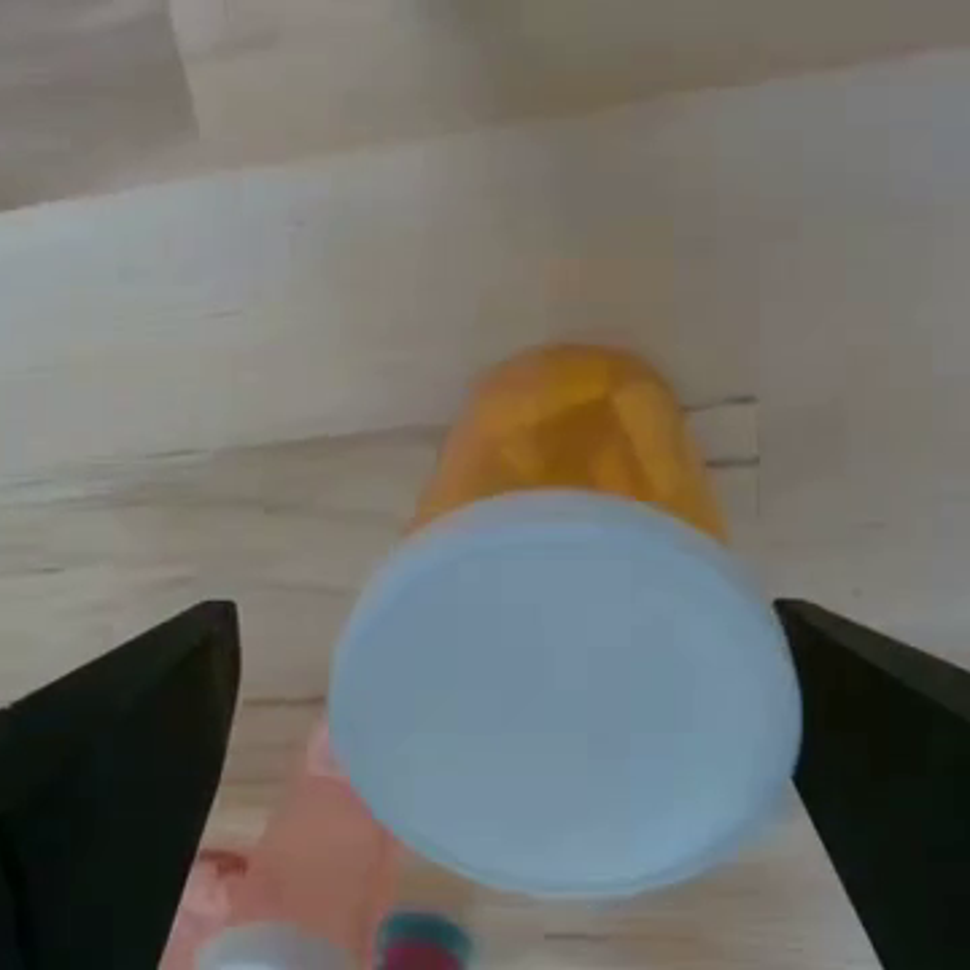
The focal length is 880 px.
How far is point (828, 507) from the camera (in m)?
0.134
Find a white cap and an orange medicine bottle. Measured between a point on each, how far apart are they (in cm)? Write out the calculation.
White cap: at (564, 685), depth ≈ 7.7 cm
Orange medicine bottle: at (572, 429), depth ≈ 11.7 cm
Gap in the image plane ≈ 2.6 cm
Depth gap = 11.7 - 7.7 = 4.0 cm
Total distance = √(gap in the image plane² + depth gap²) = √(2.6² + 4.0²) = 4.8 cm
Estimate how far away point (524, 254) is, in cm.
12.6
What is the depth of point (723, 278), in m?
0.122
